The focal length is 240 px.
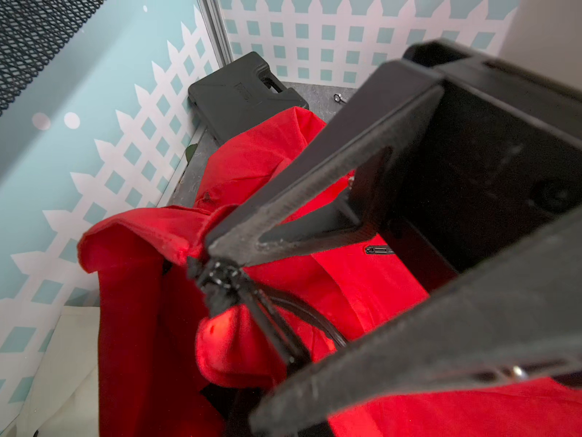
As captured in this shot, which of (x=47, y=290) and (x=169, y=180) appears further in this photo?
(x=169, y=180)

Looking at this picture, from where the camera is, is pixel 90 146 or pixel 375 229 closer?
pixel 375 229

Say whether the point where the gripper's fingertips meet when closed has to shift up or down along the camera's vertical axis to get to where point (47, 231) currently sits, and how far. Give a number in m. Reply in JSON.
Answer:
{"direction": "up", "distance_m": 0.031}

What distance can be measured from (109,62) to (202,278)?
17.94 inches

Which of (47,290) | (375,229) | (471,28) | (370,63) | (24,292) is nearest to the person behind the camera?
(375,229)

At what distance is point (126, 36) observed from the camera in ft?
1.243

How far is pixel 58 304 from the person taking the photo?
1.163 ft

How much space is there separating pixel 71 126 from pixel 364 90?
0.431 m

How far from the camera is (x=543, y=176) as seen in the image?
0.057 m

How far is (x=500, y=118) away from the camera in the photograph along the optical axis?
58 millimetres

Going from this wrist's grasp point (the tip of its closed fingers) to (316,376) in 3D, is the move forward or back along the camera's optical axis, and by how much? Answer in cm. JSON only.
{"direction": "back", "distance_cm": 4.0}

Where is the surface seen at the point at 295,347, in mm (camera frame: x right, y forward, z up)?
(1, 73, -36)

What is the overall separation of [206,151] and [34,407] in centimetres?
47.1

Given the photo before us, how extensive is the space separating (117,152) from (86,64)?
12.5 cm

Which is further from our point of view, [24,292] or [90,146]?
[90,146]

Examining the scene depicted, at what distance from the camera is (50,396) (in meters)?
0.322

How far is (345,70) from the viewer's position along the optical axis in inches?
23.73

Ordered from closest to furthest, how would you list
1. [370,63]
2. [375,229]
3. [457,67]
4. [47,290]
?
1. [457,67]
2. [375,229]
3. [47,290]
4. [370,63]

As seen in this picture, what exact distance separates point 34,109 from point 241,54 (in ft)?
1.604

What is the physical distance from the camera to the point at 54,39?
15.6 centimetres

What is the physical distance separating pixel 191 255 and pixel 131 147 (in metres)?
0.456

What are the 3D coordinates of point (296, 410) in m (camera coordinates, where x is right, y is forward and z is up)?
(0.001, 0.057, -0.041)

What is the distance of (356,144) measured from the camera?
2.58 inches

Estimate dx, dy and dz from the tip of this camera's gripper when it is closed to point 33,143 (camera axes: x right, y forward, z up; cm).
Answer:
(-32.2, 19.2, 13.7)

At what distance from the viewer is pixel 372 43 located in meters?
0.537

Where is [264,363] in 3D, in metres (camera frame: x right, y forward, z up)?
(-0.009, 0.077, -0.042)

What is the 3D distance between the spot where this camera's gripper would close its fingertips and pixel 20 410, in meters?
0.486
